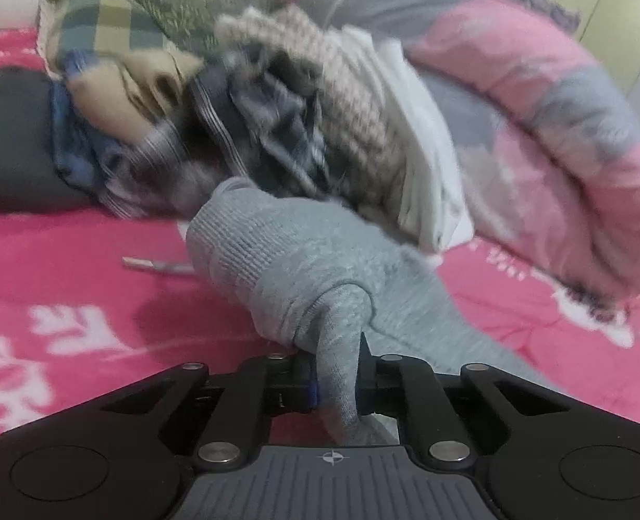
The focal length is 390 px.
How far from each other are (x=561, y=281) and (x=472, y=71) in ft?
1.089

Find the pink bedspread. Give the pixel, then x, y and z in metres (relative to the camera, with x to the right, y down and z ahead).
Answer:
[20,290], at (-0.161, 0.018, 0.165)

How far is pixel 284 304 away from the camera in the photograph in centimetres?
13.1

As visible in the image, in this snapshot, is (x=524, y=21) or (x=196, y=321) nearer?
(x=196, y=321)

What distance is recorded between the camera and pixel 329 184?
1.153 ft

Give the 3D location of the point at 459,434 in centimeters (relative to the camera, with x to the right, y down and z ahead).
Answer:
(2.5, 3.2, 6.4)

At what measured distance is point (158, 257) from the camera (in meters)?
0.239

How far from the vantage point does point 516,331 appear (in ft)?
1.152

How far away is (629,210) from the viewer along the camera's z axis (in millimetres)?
407

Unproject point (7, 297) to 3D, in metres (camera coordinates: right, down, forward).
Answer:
(-0.165, 0.021, 0.157)

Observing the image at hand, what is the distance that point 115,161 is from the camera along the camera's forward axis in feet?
0.753

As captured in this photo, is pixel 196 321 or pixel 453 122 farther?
pixel 453 122

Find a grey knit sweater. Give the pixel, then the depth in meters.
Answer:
(292, 263), 0.134 meters

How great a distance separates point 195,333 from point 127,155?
0.124 meters

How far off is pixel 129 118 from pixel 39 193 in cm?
7.9

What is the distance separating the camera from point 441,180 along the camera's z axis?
0.335 metres

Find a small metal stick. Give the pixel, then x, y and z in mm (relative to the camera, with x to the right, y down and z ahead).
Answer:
(156, 263), at (-103, 3, 230)

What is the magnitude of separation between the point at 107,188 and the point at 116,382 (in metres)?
0.139

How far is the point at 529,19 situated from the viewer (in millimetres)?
444

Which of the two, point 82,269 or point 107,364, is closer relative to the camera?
point 107,364
